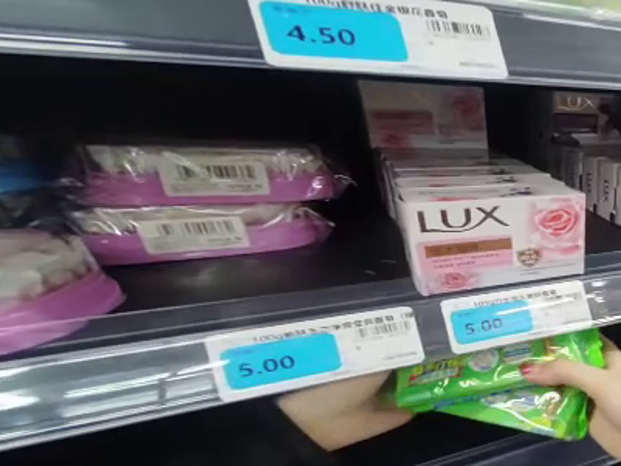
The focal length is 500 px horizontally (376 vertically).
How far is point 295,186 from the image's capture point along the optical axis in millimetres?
384

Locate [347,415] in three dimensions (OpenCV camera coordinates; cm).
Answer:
(1.2, 13.9, 33.2)

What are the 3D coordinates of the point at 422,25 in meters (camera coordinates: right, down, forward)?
(0.036, -0.106, 0.216)

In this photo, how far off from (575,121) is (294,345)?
37.2cm

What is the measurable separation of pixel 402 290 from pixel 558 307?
0.08 metres

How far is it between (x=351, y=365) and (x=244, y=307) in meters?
0.06

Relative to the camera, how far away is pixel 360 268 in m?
0.39

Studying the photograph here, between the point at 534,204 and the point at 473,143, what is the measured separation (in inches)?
8.27

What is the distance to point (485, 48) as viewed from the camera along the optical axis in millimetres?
215

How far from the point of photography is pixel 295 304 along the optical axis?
0.935 feet

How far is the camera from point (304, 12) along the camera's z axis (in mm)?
218

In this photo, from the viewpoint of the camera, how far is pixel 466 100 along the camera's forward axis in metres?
0.44

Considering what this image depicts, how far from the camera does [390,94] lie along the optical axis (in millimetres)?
440

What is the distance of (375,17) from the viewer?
21.8 cm

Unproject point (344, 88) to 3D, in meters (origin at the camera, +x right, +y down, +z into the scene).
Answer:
(0.021, -0.142, 0.448)

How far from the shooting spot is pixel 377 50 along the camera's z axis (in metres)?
0.21
